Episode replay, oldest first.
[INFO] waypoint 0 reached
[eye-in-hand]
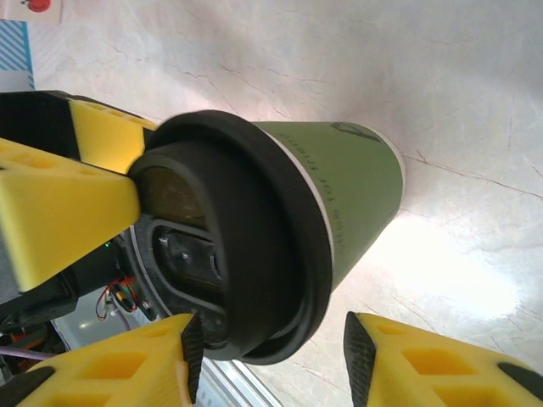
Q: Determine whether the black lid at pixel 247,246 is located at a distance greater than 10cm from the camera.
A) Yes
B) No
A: B
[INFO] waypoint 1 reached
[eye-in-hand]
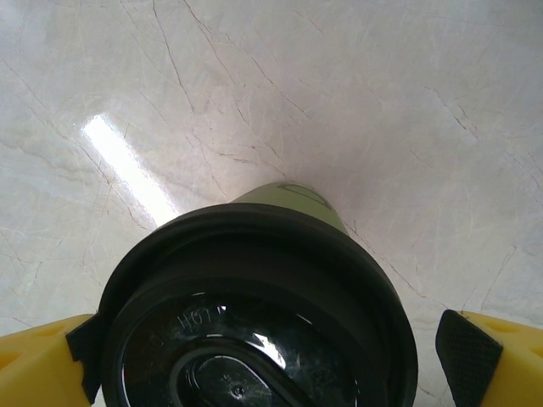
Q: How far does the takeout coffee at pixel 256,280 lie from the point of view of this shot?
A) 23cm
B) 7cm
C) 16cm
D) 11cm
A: B
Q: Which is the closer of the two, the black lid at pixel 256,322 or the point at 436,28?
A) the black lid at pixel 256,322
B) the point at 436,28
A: A
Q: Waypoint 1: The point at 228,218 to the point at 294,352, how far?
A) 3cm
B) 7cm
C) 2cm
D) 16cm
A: A
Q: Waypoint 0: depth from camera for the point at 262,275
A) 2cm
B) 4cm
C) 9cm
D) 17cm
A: C
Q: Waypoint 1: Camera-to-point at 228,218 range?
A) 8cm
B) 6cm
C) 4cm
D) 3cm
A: A
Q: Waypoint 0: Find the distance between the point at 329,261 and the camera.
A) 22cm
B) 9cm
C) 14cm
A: B
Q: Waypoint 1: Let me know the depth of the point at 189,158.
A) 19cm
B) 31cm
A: A
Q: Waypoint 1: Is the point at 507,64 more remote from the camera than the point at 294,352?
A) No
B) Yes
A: B
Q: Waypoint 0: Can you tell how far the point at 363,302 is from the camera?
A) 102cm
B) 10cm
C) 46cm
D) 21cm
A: D
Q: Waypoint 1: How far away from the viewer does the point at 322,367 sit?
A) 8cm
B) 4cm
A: A
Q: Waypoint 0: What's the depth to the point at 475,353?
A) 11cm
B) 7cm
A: B
